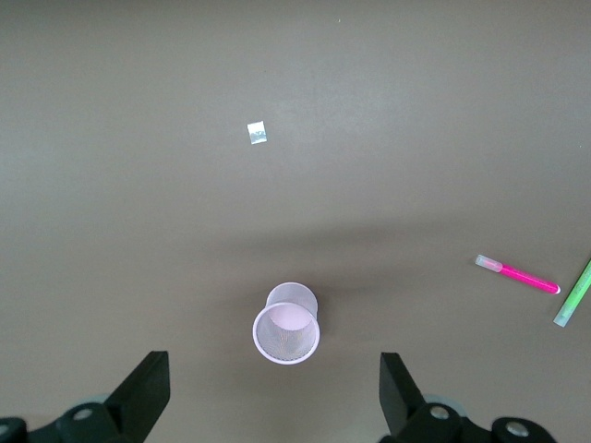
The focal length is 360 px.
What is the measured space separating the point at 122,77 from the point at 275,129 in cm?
24.3

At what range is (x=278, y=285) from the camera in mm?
571

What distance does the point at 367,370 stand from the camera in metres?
0.586

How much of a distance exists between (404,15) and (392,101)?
0.115 m

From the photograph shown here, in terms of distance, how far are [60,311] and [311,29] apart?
60.8cm

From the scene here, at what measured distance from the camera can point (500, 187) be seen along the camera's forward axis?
1.711ft

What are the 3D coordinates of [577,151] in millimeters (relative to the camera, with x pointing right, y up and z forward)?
(398, 105, 506)

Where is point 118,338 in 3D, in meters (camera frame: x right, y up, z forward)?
(-0.307, -0.193, 0.607)

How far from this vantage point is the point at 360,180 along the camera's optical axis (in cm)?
53.4

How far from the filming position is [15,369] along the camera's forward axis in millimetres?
631

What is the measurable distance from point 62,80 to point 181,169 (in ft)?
0.730

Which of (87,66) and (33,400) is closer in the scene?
(87,66)

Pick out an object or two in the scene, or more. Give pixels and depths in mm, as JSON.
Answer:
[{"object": "small pale scrap", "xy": [257, 134], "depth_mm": 532}, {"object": "pale pink cup", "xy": [287, 323], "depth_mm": 572}, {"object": "lime-green pen", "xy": [574, 295], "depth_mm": 531}]

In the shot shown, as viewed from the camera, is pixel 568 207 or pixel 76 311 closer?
pixel 568 207

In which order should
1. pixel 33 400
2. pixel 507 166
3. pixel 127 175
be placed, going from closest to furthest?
pixel 507 166 → pixel 127 175 → pixel 33 400

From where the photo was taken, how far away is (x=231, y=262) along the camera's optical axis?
22.43 inches

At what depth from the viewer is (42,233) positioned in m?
0.582

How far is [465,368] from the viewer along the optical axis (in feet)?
1.883
